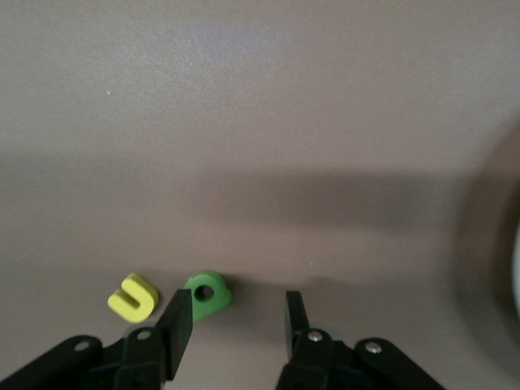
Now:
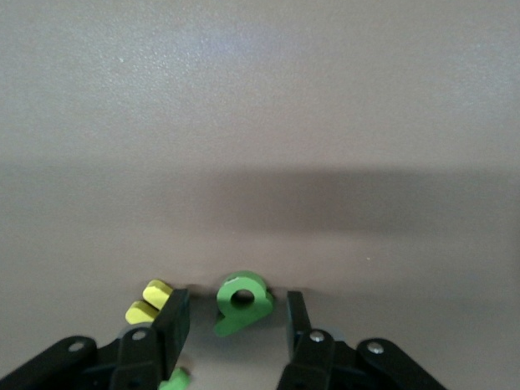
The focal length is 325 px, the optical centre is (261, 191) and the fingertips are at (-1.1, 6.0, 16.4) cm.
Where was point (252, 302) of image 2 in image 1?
[212, 296]
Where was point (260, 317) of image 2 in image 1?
[217, 309]
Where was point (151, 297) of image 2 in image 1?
[129, 288]
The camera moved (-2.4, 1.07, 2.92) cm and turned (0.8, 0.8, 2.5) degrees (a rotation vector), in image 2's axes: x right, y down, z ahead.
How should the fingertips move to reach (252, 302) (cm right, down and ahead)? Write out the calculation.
In image 1: (212, 296)
Lens distortion: small
Corrected for the turn = (212, 296) rotated by (-0.8, -0.8, -2.5) degrees = (212, 303)
Disparity in x = 212 - 252 = -40 px
Pixels from centre = 212 - 261 = -49 px
Depth = (focal length * move right - pixels from centre * move ahead) / disparity = (325 * (-2.4) - (-49) * 2.92) / (-40) = (-780 - (-143.08)) / (-40) = -636.92 / (-40) = 15.9 cm
Right of the camera = (x - centre x) * depth / focal length = (252 - 261) * 15.9 / 325 = -0.4 cm
Down from the camera = (y - centre y) * depth / focal length = (302 - 191) * 15.9 / 325 = 5.4 cm
Offset = (right, down, depth) - fingertips = (-0.4, 5.4, 15.9) - (-1.1, 6.0, 16.4) = (0.7, -0.6, -0.5) cm
Between the fingers? yes
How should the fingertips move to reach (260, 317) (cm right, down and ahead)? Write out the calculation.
In image 1: (217, 309)
Lens distortion: small
Corrected for the turn = (217, 309) rotated by (-0.8, -0.8, -2.5) degrees = (217, 316)
Disparity in x = 217 - 260 = -43 px
Pixels from centre = 217 - 261 = -44 px
Depth = (focal length * move right - pixels from centre * move ahead) / disparity = (325 * (-2.4) - (-44) * 2.92) / (-43) = (-780 - (-128.48)) / (-43) = -651.52 / (-43) = 15.2 cm
Right of the camera = (x - centre x) * depth / focal length = (260 - 261) * 15.2 / 325 = 0.0 cm
Down from the camera = (y - centre y) * depth / focal length = (317 - 191) * 15.2 / 325 = 5.9 cm
Offset = (right, down, depth) - fingertips = (0.0, 5.9, 15.2) - (-1.1, 6.0, 16.4) = (1.1, -0.1, -1.2) cm
Between the fingers? yes
